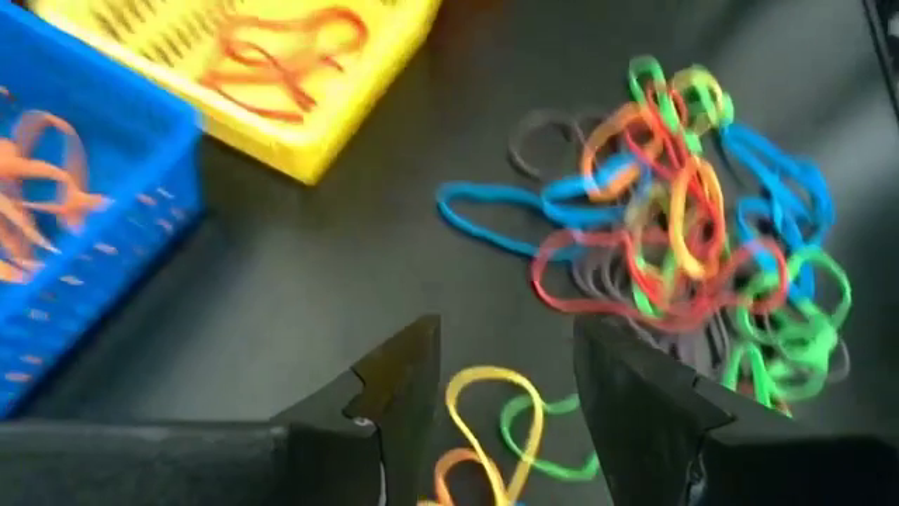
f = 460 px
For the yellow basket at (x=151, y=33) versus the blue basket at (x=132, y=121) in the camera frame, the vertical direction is up.
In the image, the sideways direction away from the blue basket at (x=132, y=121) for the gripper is right.
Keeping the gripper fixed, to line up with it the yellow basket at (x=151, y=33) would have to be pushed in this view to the right.
